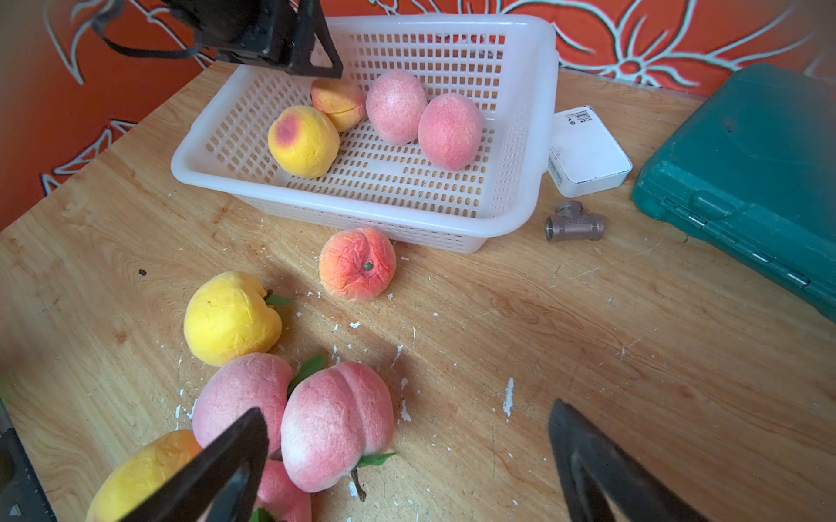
in the frame, does the white box at 590,165 sit left or right of the yellow peach at 303,136? Right
Which direction, right or left, would a robot push the orange peach at 358,263 to get it to the white box at 590,165? Right
Considering the location of the basket at 483,57, what displacement along the camera's left/right, up/down and forward/back would the yellow peach at 303,136 need to reach it? 0.209 m right, then 0.094 m up, then 0.015 m forward
Which way in the image, up or down, should the robot move the orange peach at 358,263 to put it at the white box at 590,165? Up
Is the width of the orange peach at 358,263 small enough for fingers that open to 0.12 m? Yes
